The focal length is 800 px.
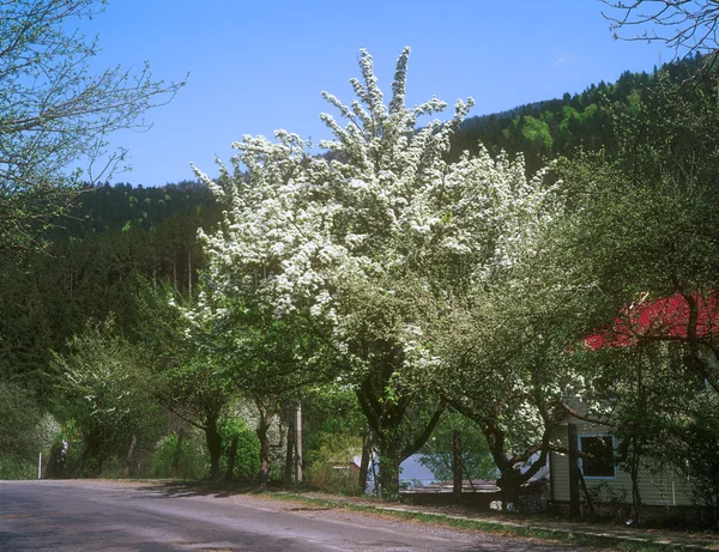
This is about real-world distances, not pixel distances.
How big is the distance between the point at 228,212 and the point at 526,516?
540 inches

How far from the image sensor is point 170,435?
124 ft

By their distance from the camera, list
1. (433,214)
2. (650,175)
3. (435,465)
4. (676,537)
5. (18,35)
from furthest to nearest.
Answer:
1. (435,465)
2. (433,214)
3. (650,175)
4. (676,537)
5. (18,35)

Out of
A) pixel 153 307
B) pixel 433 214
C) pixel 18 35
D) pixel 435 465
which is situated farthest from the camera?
pixel 153 307

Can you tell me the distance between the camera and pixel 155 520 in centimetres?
1495

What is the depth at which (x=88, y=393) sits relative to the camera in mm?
38344

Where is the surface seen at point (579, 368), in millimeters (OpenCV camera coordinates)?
(4297, 1803, 15547)

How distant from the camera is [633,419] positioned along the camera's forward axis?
13812 millimetres

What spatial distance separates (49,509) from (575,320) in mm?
12064

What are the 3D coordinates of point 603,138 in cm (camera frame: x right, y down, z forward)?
(706, -399, 2303)

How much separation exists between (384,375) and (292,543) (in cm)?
1104

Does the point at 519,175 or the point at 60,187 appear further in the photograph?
the point at 519,175

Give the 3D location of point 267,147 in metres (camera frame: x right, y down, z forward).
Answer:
(-2.89, -4.04, 25.06)

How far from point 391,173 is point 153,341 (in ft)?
61.7

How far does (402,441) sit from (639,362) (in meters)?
8.21

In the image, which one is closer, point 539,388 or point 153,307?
point 539,388

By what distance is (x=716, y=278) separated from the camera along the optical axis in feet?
42.7

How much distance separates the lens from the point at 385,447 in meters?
21.0

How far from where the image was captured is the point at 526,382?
17281mm

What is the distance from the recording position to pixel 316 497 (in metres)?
20.4

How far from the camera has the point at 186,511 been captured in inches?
667

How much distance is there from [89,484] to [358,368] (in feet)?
48.9

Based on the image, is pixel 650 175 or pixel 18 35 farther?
pixel 650 175
